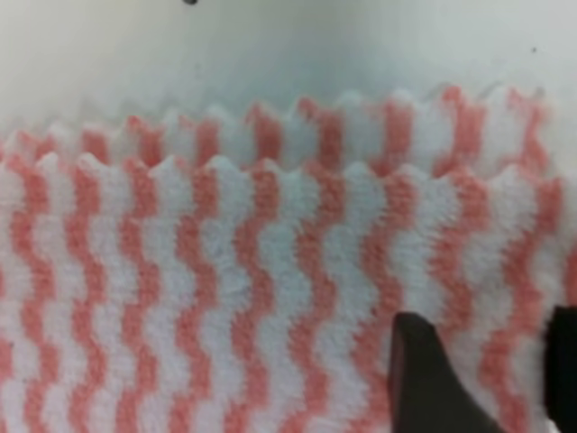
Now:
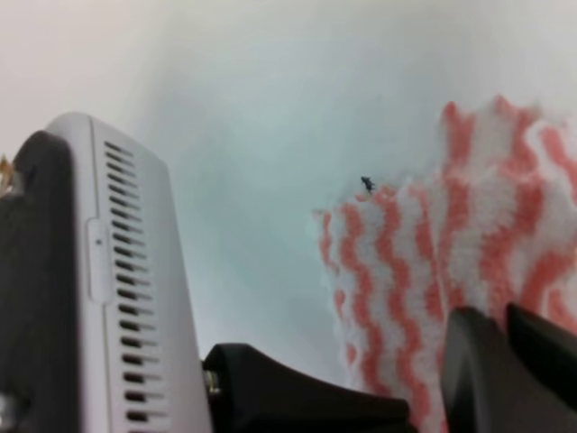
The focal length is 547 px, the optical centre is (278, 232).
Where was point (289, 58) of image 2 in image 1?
out of view
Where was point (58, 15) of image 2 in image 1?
out of view
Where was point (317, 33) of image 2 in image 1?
out of view
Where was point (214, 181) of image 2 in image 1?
out of view
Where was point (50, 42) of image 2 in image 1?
out of view
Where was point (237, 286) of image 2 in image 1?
out of view
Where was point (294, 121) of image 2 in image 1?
out of view
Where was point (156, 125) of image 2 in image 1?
out of view
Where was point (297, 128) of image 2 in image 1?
out of view
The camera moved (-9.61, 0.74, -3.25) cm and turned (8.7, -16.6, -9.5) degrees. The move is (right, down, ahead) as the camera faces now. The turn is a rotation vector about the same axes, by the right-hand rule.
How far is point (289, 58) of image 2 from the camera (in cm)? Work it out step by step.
Match in image 1: out of view, so can't triangulate
Estimated depth: about 23.1 cm
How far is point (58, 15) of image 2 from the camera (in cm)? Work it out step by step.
Match in image 1: out of view, so can't triangulate
Estimated depth: about 29.8 cm
